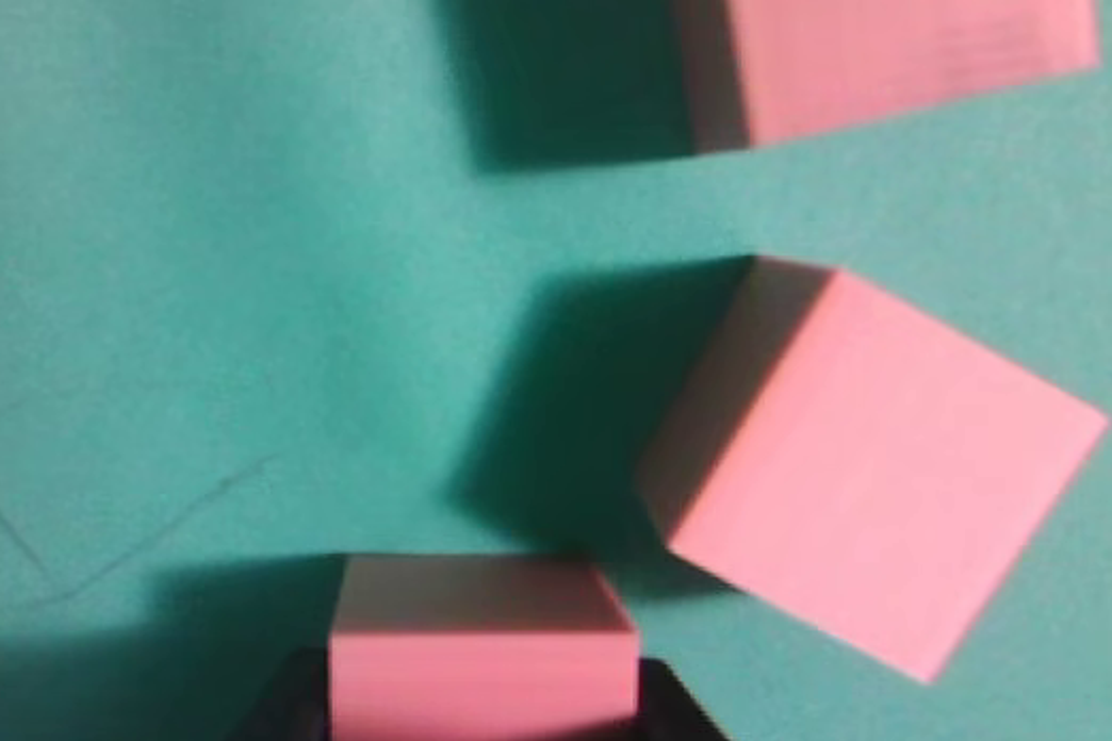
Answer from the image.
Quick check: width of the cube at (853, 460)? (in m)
Best guess: 0.039 m.
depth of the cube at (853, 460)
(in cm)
Its depth is about 9.7 cm.
